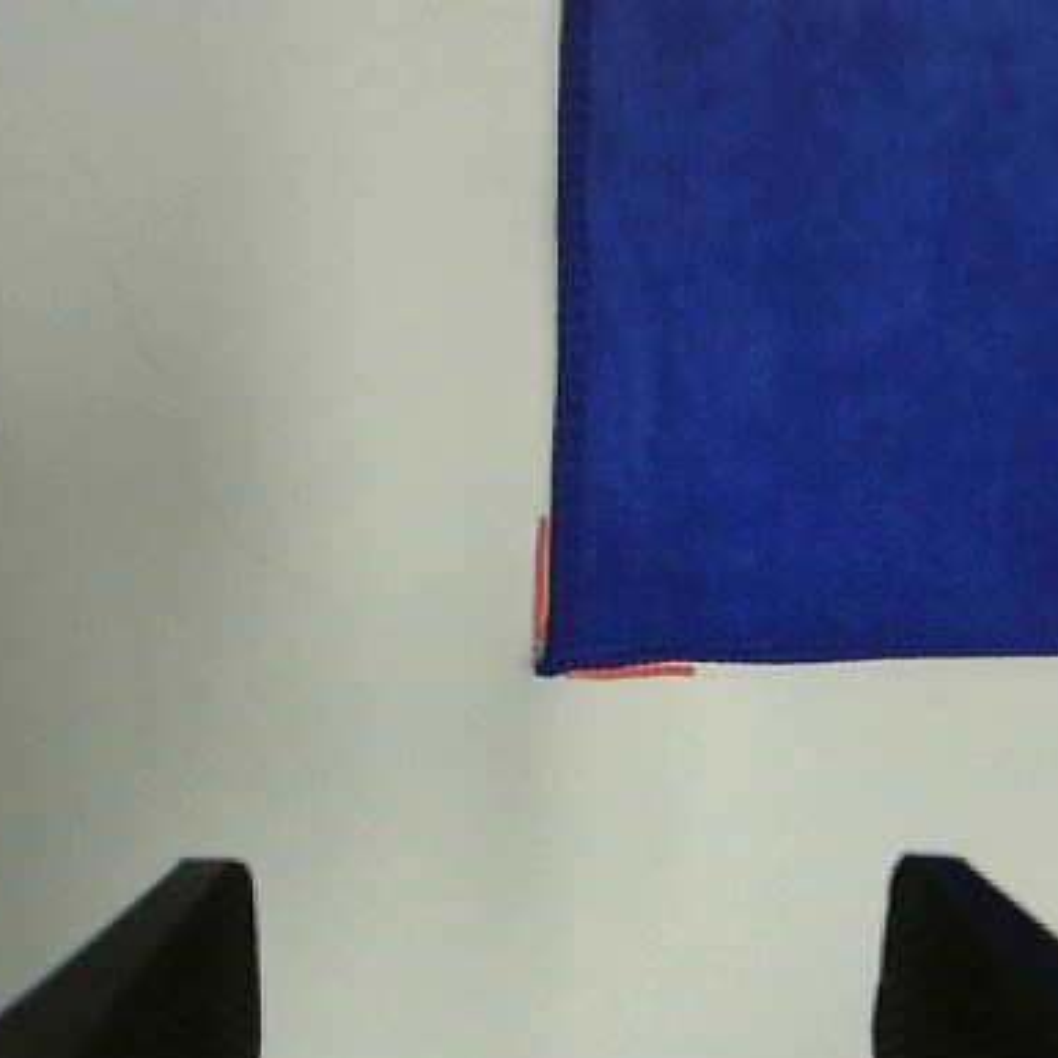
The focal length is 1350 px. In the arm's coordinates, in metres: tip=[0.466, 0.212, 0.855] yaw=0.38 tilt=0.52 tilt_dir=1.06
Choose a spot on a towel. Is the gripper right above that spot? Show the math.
Towel: at (1015, 306)
Going straight down, the gripper lands at: (261, 748)
Error right in the image ≈ 0.169 m
Error up in the image ≈ 0.091 m
Image right, in the arm's axes = (cos(yaw), sin(yaw)) = (cos(0.38), sin(0.38)) = (0.929, 0.371)
Image up, in the arm's axes = (-sin(yaw), cos(yaw)) = (-0.371, 0.929)
Move = error right × image right + error up × image up = 0.169 × (0.929, 0.371) + 0.091 × (-0.371, 0.929) = (0.123, 0.147) m
Target = tip + move = (0.466, 0.212) + (0.123, 0.147) = (0.589, 0.359) m
Length of the move = √(0.123² + 0.147²) = 0.192 m
Lined up (within 0.02 m)? 0.192 ≥ 0.02, so no
